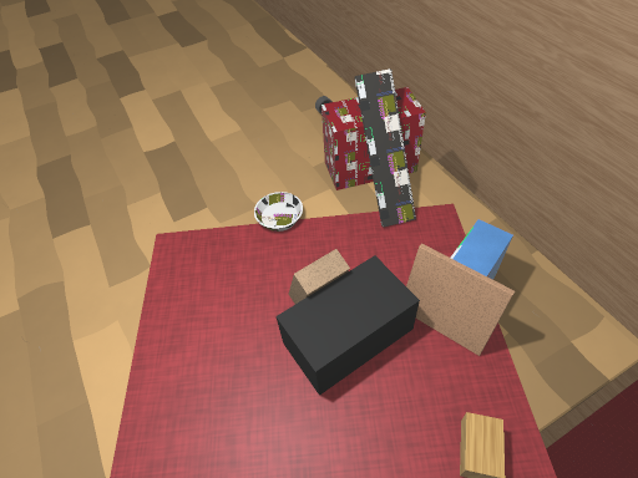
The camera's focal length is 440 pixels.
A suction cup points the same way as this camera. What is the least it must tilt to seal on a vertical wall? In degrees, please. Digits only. 51
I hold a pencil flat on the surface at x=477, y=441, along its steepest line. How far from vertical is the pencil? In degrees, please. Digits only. 90
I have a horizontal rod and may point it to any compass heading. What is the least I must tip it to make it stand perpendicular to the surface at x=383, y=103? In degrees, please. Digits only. 39
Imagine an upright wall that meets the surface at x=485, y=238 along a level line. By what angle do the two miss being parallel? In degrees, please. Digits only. 90
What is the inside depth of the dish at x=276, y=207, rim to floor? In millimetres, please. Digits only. 13
